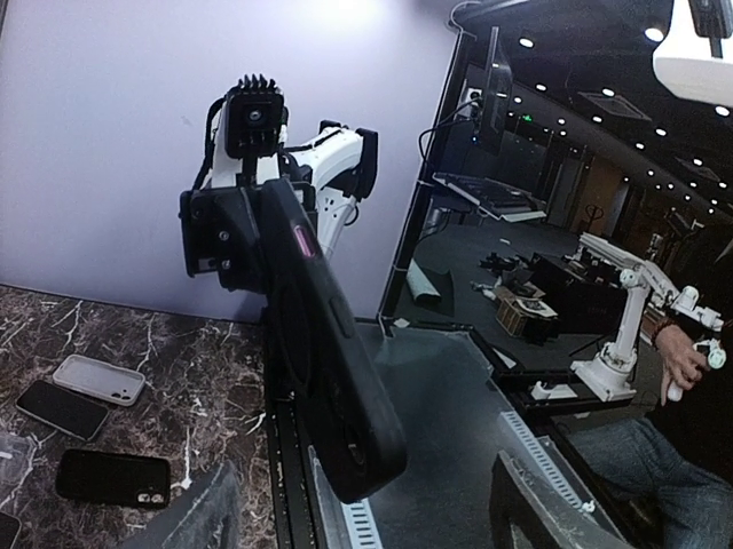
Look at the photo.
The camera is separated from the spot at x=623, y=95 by 352 centimeters.
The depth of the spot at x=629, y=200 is 414 centimeters.
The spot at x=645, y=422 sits 76 centimeters from the camera.
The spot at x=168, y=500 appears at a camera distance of 39 centimeters.
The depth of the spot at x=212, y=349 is 70 centimeters.
